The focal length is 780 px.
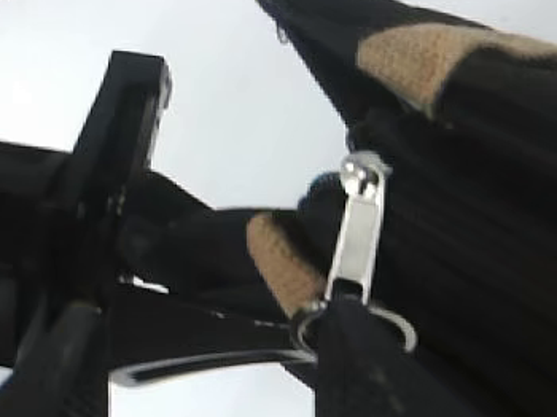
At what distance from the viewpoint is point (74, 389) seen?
3.68 inches

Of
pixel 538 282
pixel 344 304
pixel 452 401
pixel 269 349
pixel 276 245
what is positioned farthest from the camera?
pixel 269 349

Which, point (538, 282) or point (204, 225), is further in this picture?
point (204, 225)

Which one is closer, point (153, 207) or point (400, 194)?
point (400, 194)

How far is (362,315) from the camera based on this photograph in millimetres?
115

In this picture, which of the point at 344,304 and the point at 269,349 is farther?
the point at 269,349

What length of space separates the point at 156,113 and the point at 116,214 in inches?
1.70

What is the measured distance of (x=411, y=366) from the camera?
0.326 ft

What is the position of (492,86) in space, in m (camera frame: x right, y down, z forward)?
(0.043, -0.024, 0.161)

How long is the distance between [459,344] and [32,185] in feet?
0.397

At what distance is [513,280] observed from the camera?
150 mm

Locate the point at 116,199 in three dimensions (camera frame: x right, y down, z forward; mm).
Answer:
(-47, -3, 224)

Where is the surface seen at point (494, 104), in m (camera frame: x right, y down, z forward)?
(0.043, -0.021, 0.160)

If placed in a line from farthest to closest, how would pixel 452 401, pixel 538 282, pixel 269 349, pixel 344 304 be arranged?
pixel 269 349 → pixel 538 282 → pixel 344 304 → pixel 452 401

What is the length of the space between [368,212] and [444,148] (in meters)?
0.021

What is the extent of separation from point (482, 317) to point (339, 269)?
29 mm

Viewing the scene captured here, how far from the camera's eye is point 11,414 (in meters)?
0.083

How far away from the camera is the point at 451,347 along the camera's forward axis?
161mm

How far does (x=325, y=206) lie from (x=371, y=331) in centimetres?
6.8

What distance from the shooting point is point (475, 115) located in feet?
0.531

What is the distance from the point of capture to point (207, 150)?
0.427 m

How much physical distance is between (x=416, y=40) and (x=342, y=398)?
0.094m

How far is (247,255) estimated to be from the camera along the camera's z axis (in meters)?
0.197
